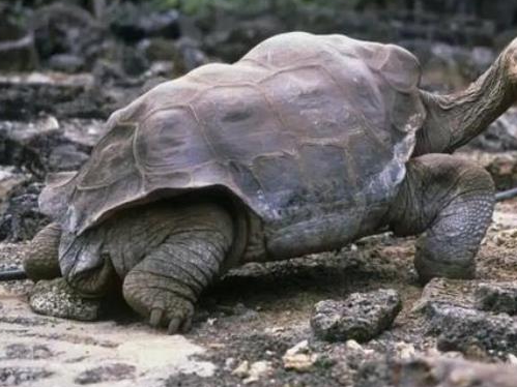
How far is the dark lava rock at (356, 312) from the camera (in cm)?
436.7
